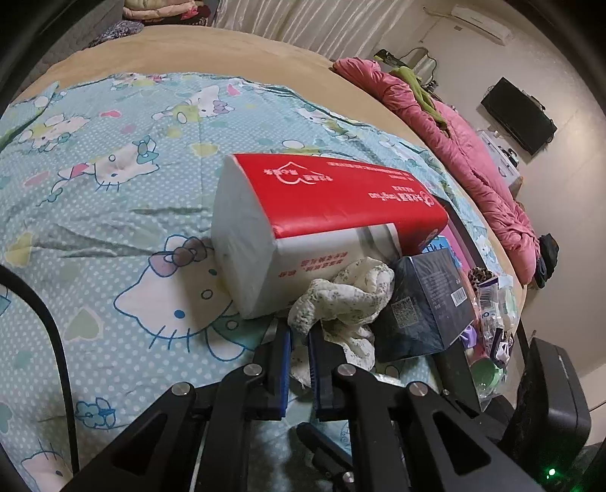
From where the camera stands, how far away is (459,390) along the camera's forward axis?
6.93 inches

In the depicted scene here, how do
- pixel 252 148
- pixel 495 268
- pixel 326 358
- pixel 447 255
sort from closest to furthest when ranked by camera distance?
pixel 326 358
pixel 447 255
pixel 252 148
pixel 495 268

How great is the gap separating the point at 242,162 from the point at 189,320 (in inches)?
3.82

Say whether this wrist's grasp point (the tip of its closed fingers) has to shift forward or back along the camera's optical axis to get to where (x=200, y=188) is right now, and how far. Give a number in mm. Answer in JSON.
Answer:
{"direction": "forward", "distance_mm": 52}

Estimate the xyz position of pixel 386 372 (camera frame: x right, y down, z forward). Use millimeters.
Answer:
(75, 95, 179)

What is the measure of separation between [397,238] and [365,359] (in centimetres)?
7.7

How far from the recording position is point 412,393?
6.2 centimetres

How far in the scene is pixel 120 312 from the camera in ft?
0.356

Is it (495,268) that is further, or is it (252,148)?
(495,268)

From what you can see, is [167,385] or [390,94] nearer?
[167,385]

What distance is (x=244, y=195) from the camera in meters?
0.101

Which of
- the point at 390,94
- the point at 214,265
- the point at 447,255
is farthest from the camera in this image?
the point at 390,94

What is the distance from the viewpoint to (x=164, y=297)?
12.8cm

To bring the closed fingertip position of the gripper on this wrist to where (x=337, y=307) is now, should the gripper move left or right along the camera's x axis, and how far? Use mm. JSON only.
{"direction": "right", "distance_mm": 19}

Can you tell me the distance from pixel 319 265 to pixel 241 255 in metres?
0.041

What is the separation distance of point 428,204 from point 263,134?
22.3cm

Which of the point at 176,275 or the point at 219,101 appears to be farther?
the point at 219,101

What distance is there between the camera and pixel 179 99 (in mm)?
236

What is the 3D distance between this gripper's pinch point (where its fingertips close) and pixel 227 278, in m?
0.057

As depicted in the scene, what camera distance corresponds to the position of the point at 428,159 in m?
0.562

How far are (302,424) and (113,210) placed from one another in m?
0.200

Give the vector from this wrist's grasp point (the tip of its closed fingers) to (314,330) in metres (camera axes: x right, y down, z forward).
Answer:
(0.007, -0.003, -0.022)

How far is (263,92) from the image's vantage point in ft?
1.116

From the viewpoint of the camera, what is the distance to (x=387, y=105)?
2.562 ft

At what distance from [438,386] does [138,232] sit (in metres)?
0.309

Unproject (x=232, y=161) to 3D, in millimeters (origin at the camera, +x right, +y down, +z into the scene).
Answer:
(-35, -53, 107)

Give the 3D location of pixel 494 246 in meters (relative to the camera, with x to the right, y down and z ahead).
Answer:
(0.585, -0.055, 0.521)
